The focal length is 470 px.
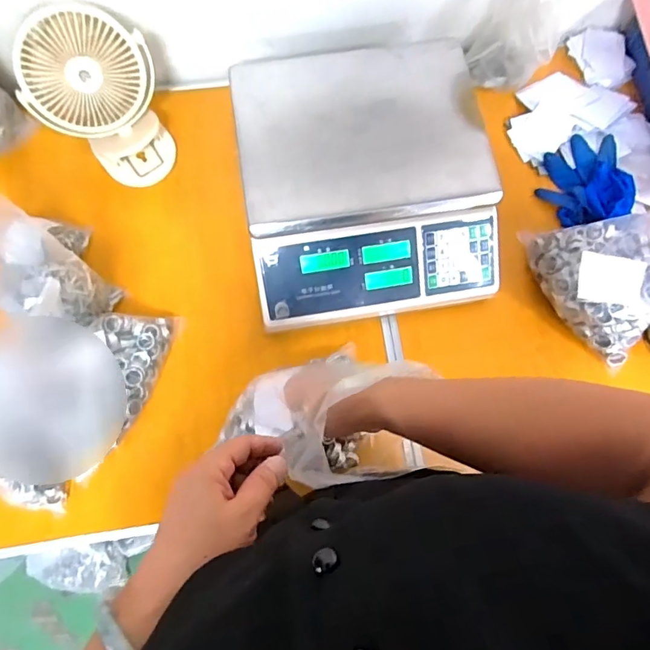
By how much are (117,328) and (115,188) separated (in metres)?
0.209

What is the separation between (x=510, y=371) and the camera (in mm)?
598

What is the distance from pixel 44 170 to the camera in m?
0.640

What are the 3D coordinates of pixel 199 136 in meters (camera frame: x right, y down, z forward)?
(-0.174, -0.260, 0.652)

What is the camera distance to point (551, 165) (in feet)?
2.128

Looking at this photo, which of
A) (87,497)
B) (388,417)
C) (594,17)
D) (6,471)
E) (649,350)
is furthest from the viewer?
(594,17)

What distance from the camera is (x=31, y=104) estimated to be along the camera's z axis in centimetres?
53.9

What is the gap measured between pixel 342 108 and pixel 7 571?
120.7 centimetres

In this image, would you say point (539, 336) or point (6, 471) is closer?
point (6, 471)

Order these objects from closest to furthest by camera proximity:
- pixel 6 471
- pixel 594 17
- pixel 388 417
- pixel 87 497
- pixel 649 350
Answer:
pixel 388 417
pixel 6 471
pixel 87 497
pixel 649 350
pixel 594 17

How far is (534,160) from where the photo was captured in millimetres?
654

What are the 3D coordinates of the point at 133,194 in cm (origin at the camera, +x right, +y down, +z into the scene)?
(-25.6, -17.4, 63.4)

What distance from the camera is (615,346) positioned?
570 millimetres

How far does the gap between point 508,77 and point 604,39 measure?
0.151 m

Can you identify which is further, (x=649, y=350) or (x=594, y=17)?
(x=594, y=17)

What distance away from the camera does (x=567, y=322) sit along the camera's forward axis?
0.591m

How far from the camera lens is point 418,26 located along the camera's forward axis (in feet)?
2.109

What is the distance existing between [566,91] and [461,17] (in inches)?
7.13

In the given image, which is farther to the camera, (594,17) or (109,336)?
(594,17)

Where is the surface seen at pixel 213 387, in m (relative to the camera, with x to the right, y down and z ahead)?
(-0.137, 0.077, 0.581)

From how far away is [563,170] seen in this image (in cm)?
64.1

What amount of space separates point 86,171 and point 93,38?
0.175 meters

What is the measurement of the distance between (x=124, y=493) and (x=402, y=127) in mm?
524
